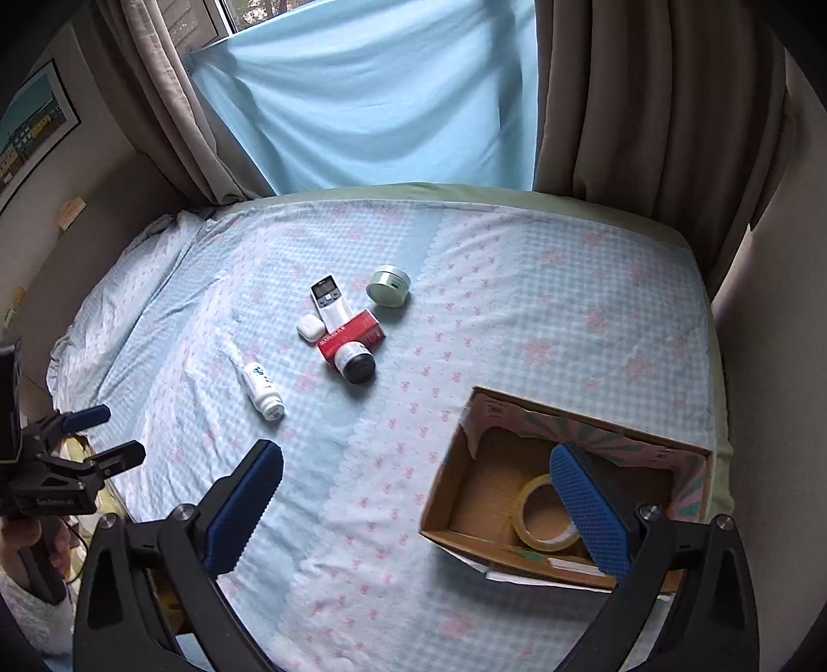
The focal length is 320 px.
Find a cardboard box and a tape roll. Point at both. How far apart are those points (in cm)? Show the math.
Cardboard box: at (363, 330), depth ≈ 50.3 cm
Tape roll: at (569, 535), depth ≈ 29.1 cm
Gap in the image plane ≈ 36.0 cm
Depth gap = 50.3 - 29.1 = 21.2 cm
Total distance = √(gap in the image plane² + depth gap²) = √(36.0² + 21.2²) = 41.8 cm
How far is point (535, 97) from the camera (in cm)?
58.7
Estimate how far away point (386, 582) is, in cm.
33.6
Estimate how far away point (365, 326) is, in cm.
50.4
